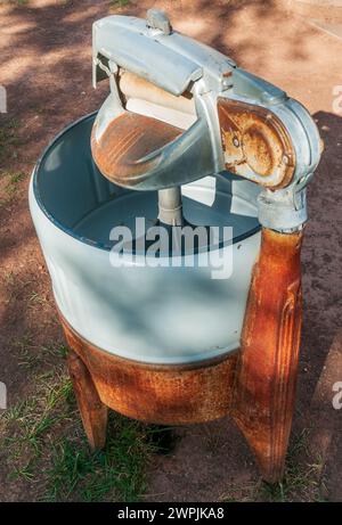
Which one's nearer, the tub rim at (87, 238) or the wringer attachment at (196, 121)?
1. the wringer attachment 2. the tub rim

1

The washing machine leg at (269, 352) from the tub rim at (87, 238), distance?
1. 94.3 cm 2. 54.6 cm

2

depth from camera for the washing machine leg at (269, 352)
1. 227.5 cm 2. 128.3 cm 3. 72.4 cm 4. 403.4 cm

1

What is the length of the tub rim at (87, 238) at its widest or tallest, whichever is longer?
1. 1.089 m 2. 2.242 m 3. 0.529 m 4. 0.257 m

3

